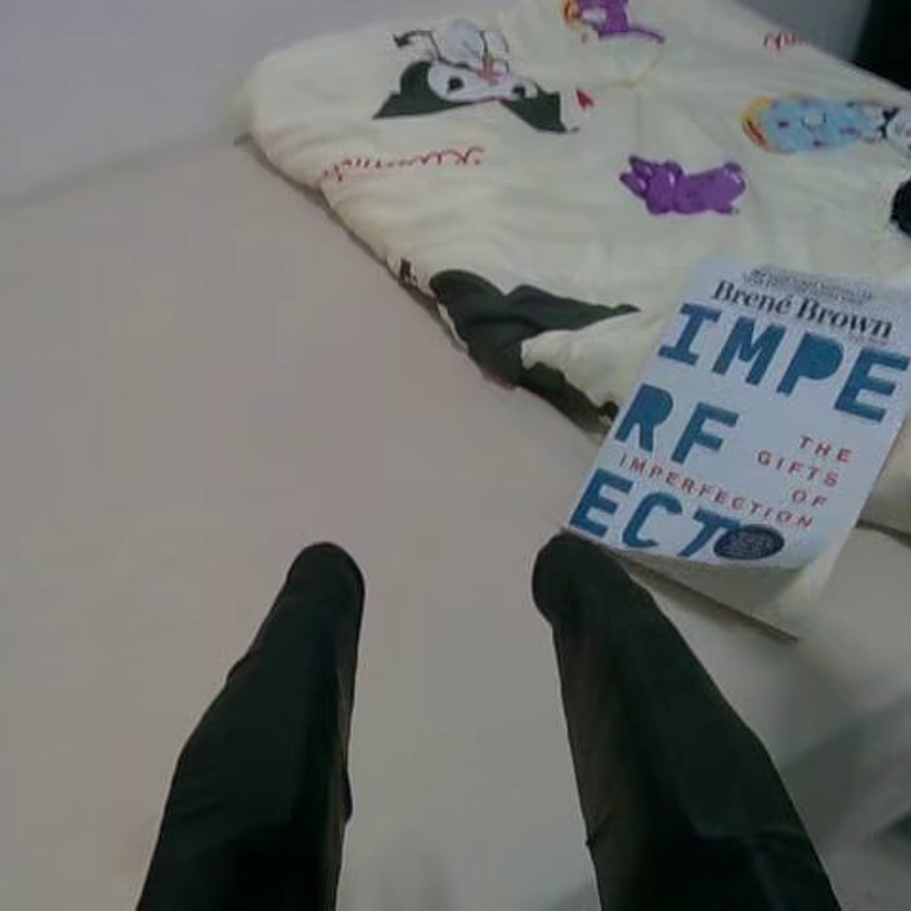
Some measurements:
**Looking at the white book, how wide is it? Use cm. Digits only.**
14.4

